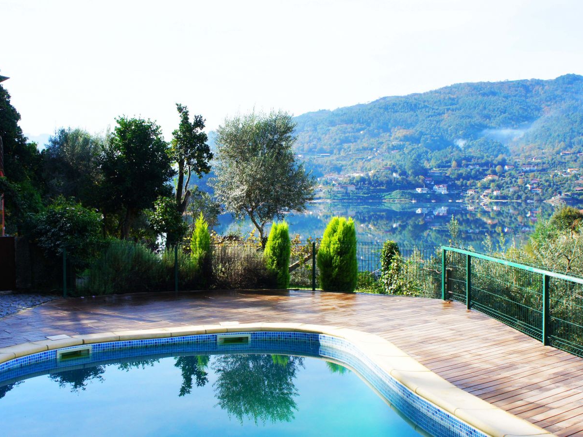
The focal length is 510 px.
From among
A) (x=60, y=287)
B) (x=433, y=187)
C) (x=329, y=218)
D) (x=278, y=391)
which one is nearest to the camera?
(x=278, y=391)

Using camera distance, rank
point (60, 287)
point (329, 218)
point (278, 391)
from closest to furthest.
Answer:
point (278, 391) → point (60, 287) → point (329, 218)

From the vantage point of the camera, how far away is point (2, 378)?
19.5ft

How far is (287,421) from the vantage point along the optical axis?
5320 millimetres

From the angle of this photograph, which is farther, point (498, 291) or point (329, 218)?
point (329, 218)

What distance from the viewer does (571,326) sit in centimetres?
806

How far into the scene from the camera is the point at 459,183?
5003 cm

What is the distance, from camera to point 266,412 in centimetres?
558

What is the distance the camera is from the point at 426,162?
55.1 metres

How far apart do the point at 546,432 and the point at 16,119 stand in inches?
917

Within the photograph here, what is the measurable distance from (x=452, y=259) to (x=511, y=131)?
2373 inches

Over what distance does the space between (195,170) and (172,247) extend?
11.1m

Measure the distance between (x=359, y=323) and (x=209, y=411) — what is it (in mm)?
3102

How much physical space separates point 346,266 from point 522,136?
58864 mm

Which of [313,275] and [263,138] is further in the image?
[263,138]

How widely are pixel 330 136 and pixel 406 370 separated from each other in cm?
5688

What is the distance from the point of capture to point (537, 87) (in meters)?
71.1

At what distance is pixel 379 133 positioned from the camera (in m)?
62.4

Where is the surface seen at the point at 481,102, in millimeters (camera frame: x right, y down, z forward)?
(25950, -15853, 69925)

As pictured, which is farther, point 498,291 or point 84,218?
point 84,218

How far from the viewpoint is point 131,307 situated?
9229 mm

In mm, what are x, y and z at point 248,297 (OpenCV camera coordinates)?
(-870, 1607, 10334)

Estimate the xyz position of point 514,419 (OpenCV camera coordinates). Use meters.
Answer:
(1.80, 1.63, 4.13)
